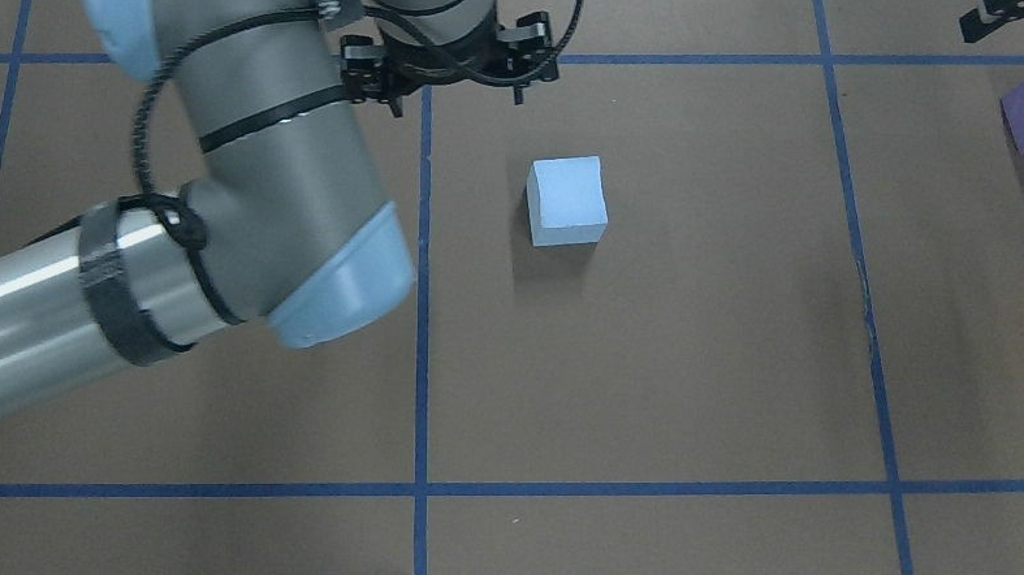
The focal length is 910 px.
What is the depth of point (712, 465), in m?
0.767
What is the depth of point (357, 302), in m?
0.419
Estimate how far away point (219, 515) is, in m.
0.749
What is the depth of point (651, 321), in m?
0.812
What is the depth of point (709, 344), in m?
0.799
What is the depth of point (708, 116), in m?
0.885
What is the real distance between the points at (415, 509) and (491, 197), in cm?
28.2
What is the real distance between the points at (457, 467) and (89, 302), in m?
0.431
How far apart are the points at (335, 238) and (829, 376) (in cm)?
55.9
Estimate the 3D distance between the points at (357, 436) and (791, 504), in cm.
36.7
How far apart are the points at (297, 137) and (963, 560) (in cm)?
67.8
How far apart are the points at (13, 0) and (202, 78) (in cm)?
60.6
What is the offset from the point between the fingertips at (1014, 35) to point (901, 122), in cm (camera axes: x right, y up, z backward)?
0.7, -5.7, -18.8
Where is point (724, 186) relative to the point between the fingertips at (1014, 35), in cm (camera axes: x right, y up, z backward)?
-17.3, -11.9, -16.0
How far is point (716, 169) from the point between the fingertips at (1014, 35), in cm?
26.4
